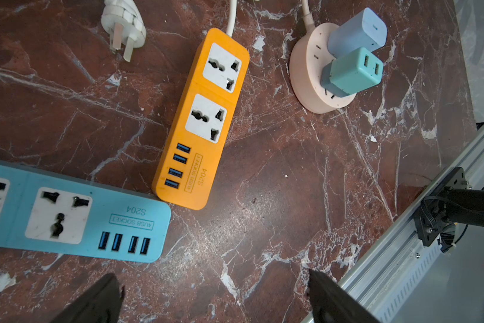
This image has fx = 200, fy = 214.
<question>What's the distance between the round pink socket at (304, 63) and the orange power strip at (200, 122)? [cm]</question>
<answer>15.5 cm.</answer>
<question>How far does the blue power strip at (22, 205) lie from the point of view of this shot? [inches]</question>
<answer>5.3 in.</answer>
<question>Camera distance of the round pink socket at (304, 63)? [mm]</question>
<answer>239 mm.</answer>
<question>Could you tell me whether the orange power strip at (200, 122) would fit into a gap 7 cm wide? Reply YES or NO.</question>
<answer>YES.</answer>
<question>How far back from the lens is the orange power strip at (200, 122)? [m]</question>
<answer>0.184 m.</answer>
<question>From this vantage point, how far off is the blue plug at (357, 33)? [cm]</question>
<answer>21.8 cm.</answer>
